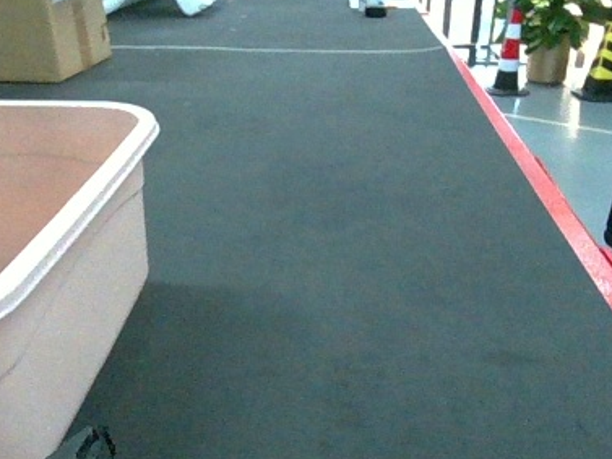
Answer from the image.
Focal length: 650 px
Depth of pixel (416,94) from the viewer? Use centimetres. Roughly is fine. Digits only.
117
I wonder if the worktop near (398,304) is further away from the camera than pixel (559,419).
Yep.
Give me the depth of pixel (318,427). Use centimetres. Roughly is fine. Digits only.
40
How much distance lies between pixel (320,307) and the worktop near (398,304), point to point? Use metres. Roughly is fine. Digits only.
0.07
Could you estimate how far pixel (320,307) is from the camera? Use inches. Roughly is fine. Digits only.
21
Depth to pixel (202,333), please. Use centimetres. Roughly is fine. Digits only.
50
